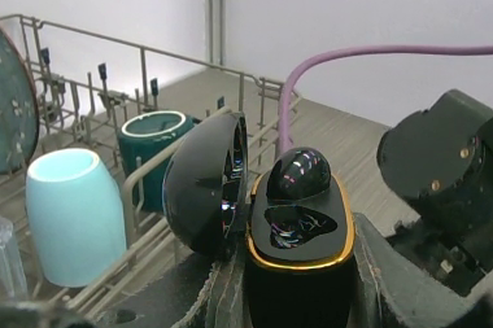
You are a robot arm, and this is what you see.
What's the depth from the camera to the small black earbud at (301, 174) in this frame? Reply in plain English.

The z-distance from the camera to the small black earbud at (301, 174) is 12.3 centimeters.

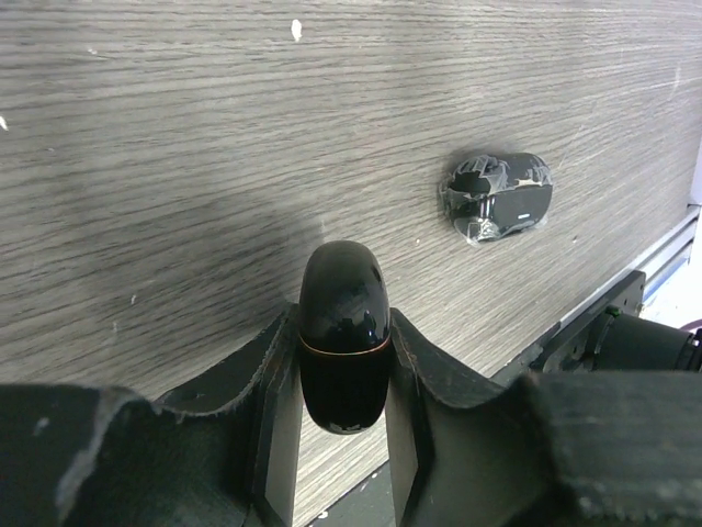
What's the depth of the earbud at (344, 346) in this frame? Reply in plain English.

The z-distance from the camera to the earbud at (344, 346) is 10.9 centimeters.

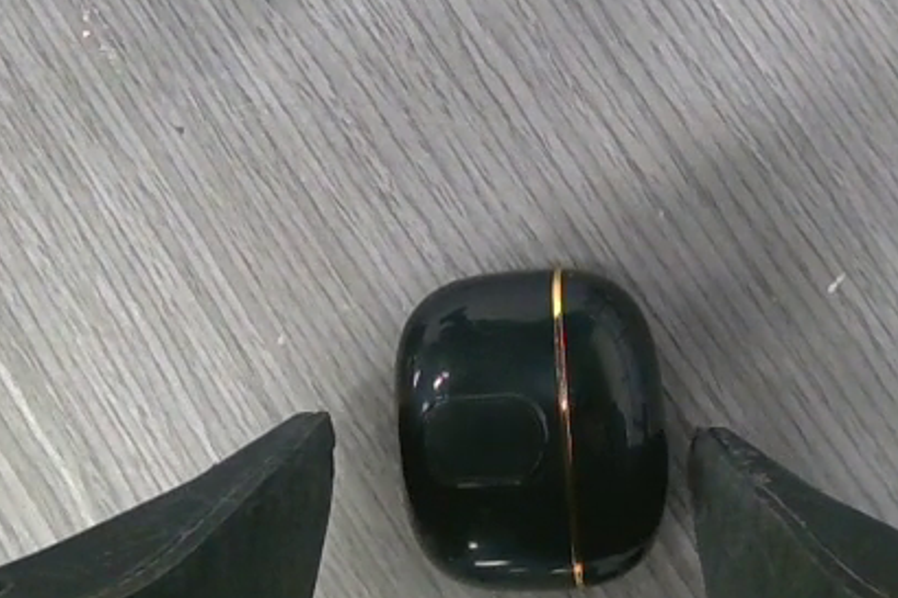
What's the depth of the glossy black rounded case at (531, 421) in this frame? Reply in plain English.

The z-distance from the camera to the glossy black rounded case at (531, 421) is 13.3 centimeters.

